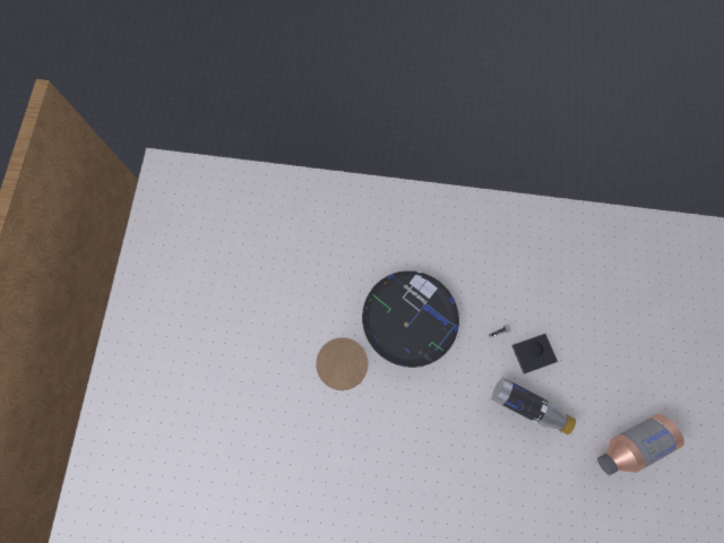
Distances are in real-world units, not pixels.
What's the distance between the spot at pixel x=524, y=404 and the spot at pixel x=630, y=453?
0.172 meters
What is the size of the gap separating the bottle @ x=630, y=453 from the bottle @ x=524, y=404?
0.056 meters
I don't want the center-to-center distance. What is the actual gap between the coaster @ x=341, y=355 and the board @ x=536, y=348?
0.253 meters
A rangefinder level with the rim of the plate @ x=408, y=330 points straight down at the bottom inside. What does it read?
0.018 meters
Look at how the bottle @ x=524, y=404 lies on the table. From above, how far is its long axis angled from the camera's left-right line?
27°
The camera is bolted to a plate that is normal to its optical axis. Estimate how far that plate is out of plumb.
75°
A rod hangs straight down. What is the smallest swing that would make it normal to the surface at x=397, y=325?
0°
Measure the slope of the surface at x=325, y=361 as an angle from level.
0°
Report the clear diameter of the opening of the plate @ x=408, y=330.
0.165 meters
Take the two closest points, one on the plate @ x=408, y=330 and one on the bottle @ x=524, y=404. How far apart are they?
0.098 meters
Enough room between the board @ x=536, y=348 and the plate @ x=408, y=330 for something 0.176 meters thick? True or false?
false
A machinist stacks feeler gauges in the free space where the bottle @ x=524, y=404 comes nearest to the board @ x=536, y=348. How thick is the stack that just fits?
0.027 meters
